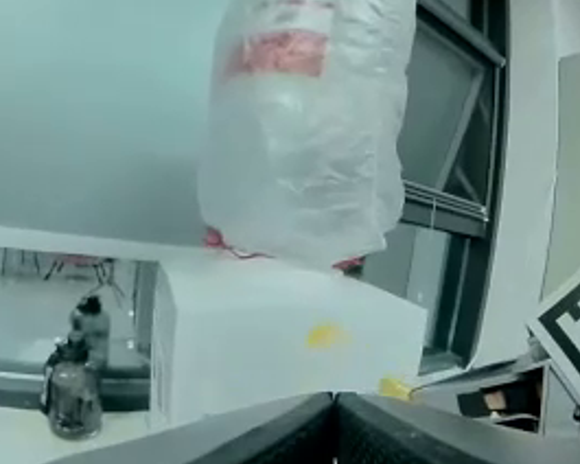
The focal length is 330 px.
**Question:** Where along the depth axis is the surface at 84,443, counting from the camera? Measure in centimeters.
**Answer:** It's 63.4 centimeters away.

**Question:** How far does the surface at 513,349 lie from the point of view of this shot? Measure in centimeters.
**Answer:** About 136.2 centimeters from the camera.

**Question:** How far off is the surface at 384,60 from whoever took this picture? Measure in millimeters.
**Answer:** It's about 397 millimeters away.

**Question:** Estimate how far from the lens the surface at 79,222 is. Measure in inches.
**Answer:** I'd say 33.7 inches.

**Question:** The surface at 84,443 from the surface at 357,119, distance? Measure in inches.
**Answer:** Around 34.3 inches.

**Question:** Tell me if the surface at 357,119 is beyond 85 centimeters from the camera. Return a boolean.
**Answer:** False

